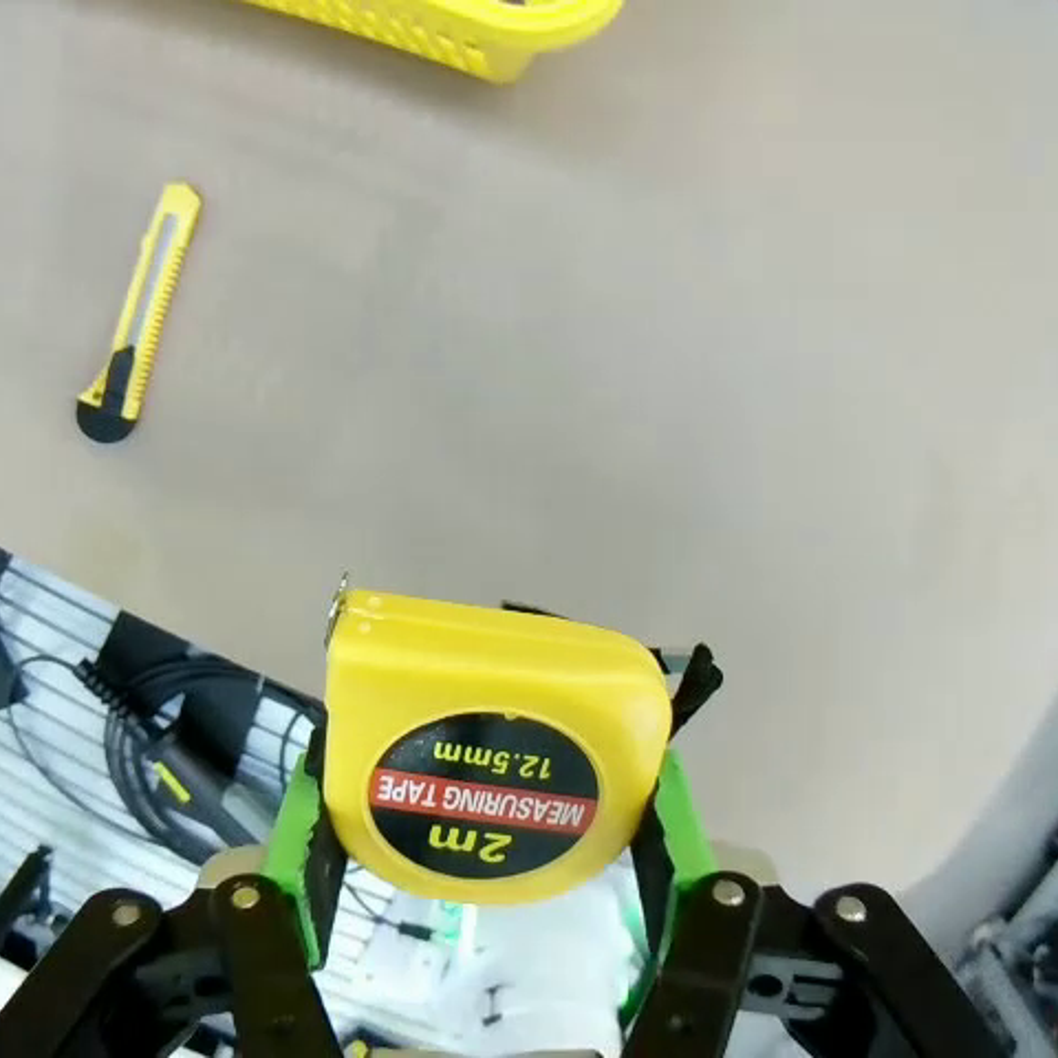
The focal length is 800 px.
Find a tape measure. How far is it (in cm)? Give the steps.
Position in the image: (497, 737)
Edges: (327, 733), (656, 780)
Size in pixels = √((656 - 327)² + (780 - 733)²) = 332 px
True size ≈ 5.1 cm
Depth = focal length · true size / size in pixels = 800 · 5.1 / 332 = 12.3 cm
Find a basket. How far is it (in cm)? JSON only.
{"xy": [488, 38], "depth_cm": 19.5}
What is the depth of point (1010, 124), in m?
0.341
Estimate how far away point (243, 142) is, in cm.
36.5
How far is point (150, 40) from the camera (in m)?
0.348
